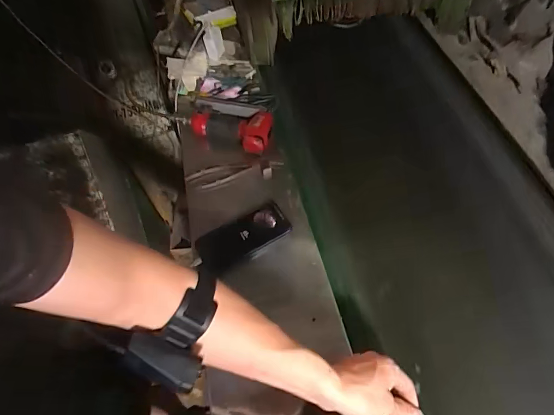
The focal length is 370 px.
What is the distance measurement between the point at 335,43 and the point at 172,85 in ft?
1.900

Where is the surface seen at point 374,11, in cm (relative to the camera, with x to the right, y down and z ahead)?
(28.2, -56.7, 107.0)

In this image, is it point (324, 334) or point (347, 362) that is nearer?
point (347, 362)

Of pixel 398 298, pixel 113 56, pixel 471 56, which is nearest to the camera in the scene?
pixel 398 298

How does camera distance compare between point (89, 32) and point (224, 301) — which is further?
point (89, 32)

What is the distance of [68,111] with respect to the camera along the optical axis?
1.198 meters

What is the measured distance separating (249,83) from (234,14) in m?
0.387

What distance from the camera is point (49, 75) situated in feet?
3.797

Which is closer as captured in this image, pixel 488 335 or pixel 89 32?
pixel 488 335

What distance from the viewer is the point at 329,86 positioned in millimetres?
1471

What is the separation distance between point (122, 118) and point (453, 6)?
1.057 m

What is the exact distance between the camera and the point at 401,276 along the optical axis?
2.156 ft

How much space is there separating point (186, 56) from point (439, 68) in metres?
0.886

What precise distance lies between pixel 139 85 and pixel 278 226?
82.5 cm

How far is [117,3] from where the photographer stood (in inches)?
47.04

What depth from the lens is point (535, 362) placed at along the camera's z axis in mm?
568

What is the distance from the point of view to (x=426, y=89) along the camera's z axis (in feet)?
4.764

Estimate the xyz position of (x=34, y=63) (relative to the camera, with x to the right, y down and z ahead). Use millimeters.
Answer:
(-740, -439, 1132)

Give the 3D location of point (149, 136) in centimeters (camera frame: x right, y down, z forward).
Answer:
(-42.3, -23.5, 122.5)

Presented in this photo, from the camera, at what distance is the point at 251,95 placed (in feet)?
3.239

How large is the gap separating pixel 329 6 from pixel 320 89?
465mm

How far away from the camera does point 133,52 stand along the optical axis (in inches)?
48.02

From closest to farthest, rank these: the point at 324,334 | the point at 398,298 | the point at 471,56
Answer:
the point at 324,334 → the point at 398,298 → the point at 471,56
